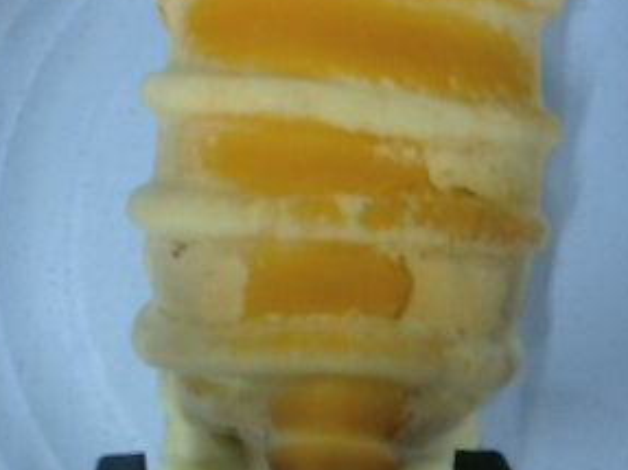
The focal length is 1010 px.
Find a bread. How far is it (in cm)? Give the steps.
Location: (338, 213)
Endpoints: (146, 255), (525, 262)
Size in pixels = sqrt((525 - 146)^2 + (262 - 255)^2) = 379 px
Actual size: about 5.7 cm
Distance = focal length * actual size / size in pixels = 1010 * 5.7 / 379 = 15.2 cm
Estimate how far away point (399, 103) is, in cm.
14.3
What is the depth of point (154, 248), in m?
0.154
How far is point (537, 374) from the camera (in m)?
0.184
